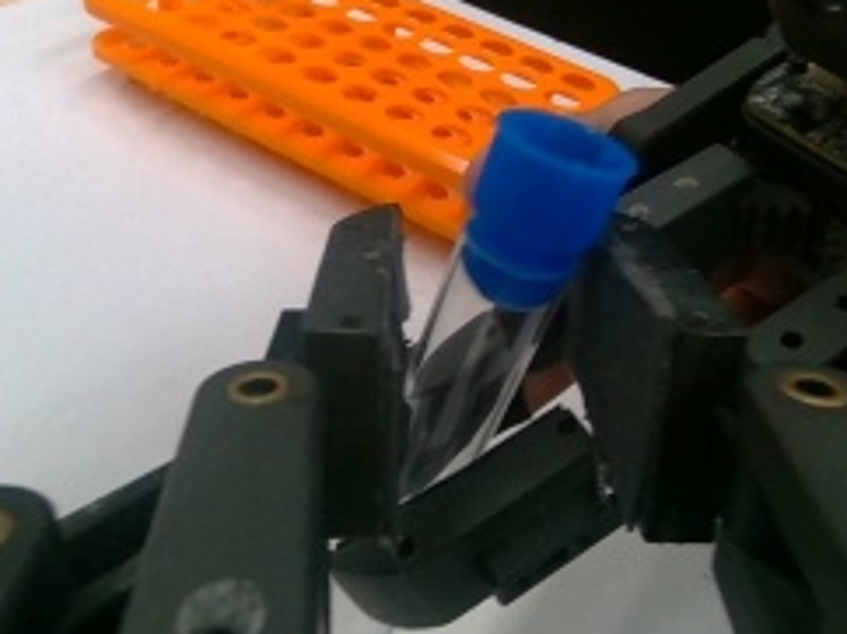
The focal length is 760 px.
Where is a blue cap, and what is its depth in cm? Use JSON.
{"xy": [554, 169], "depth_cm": 9.4}
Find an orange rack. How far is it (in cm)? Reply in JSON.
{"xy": [344, 75], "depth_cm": 33.2}
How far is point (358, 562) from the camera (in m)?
0.101
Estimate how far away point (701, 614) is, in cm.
22.1
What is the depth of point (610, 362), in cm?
9.6
